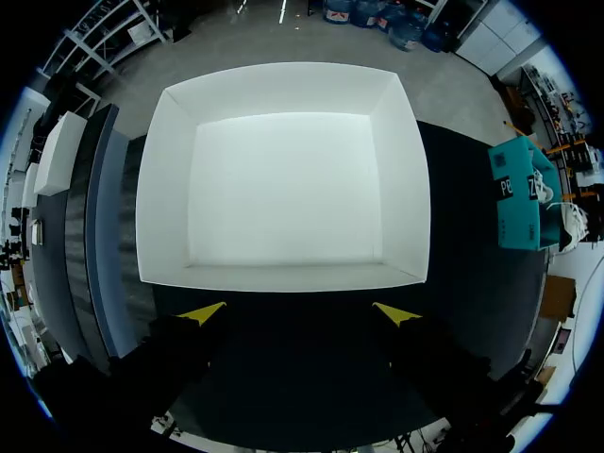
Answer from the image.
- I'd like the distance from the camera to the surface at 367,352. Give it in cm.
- About 34.6cm.
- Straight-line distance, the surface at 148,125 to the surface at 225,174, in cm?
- It comes to 27.7cm.
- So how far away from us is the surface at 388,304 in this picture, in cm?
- Estimated at 34.6cm.
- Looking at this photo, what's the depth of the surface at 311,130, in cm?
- Depth: 34.6cm.
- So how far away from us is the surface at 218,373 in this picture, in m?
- Looks like 0.346m.
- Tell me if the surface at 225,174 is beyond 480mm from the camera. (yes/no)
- No
